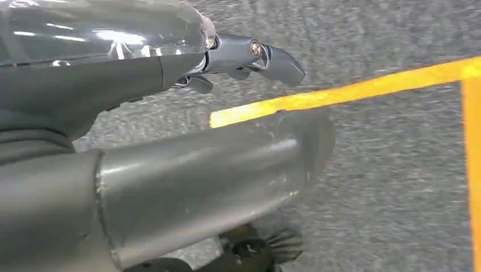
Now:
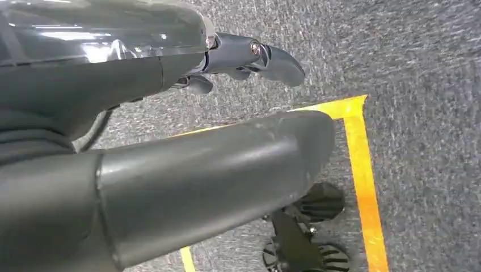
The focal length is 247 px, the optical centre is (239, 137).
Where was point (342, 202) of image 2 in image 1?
hidden
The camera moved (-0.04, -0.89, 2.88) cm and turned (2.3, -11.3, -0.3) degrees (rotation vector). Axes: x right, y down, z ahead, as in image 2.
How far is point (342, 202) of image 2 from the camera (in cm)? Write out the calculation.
Same point in image 1: hidden, so can't triangulate
Depth: about 38.0 cm
